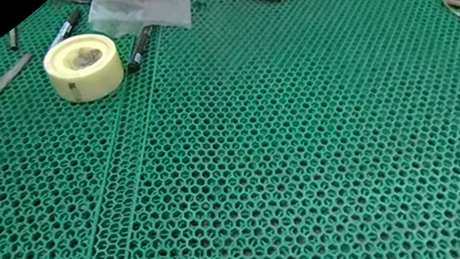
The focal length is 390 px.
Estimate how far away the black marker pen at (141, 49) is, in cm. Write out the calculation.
Edges: (147, 25), (131, 73)
True span across the view ≈ 7.8 cm
Span in pixels = √((147 - 131)² + (73 - 25)²) = 51 px
Distance = focal length × true span / span in pixels = 390 × 7.8 / 51 = 59.6 cm
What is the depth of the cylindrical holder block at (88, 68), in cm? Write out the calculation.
Edges: (44, 68), (123, 68)
True span across the view ≈ 11.1 cm
Span in pixels = 123 - 44 = 79 px
Distance = focal length × true span / span in pixels = 390 × 11.1 / 79 = 54.8 cm
